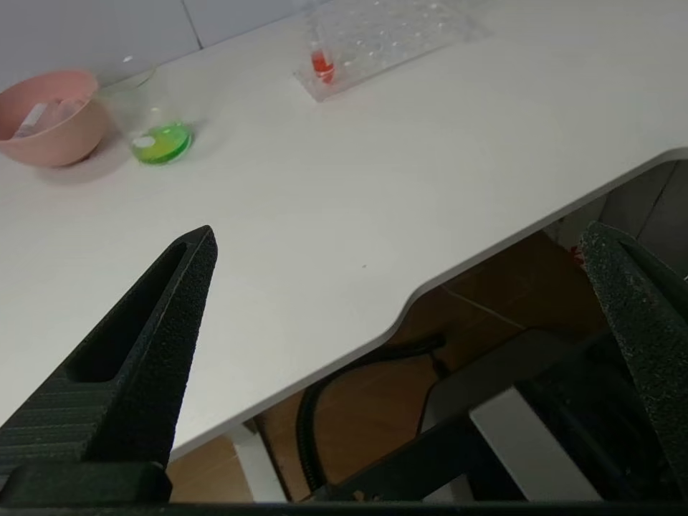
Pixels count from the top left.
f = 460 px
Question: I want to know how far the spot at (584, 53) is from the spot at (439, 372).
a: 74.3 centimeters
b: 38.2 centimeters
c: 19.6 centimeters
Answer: a

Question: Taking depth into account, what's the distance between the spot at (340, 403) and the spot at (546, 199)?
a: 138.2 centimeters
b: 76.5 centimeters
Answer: b

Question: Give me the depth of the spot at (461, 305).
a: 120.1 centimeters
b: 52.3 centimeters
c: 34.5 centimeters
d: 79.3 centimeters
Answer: a

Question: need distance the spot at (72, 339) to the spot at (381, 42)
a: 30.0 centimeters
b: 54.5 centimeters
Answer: b

